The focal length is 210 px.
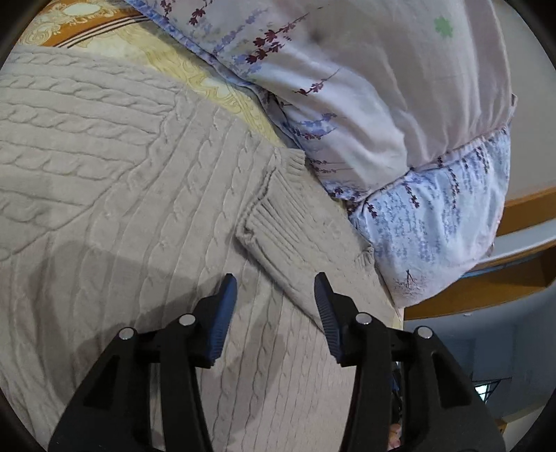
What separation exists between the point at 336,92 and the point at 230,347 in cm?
21.1

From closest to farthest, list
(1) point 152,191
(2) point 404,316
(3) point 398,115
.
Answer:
1. (1) point 152,191
2. (3) point 398,115
3. (2) point 404,316

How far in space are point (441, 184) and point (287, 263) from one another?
10.49 inches

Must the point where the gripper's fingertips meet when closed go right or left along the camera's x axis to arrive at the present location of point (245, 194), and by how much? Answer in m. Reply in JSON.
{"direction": "left", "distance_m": 0.021}

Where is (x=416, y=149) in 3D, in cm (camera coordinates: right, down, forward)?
(17.6, -9.9, 21.5)

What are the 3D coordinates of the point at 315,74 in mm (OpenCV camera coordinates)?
(32, -128, 144)

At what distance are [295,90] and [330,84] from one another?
0.031 m

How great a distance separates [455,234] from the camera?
27.8cm

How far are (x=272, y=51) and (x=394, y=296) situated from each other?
0.488 m

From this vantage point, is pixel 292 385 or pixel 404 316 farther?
pixel 404 316

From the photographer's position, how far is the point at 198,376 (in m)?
0.090

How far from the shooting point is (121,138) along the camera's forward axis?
80 mm

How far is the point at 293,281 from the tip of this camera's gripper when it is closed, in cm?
4.2

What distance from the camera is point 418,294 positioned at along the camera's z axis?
38.1 cm

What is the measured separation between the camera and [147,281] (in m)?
0.083

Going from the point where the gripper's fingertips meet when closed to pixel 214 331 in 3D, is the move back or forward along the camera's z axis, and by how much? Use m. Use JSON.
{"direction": "back", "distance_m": 0.055}

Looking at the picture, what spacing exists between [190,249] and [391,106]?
218 mm

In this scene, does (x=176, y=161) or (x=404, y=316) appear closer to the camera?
(x=176, y=161)

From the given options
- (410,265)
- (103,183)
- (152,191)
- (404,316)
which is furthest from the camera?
(404,316)

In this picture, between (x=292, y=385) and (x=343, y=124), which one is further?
(x=343, y=124)

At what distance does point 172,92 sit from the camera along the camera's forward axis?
10.5cm

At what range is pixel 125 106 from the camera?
0.082 metres

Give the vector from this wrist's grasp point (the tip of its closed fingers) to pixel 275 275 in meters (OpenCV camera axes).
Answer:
(-0.001, 0.001, 0.025)

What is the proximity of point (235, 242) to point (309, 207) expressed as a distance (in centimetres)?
10.4

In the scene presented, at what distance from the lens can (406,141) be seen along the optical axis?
0.205m

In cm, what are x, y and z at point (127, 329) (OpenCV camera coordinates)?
(-6.0, 4.1, 6.3)

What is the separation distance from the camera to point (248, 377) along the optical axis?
11.5cm
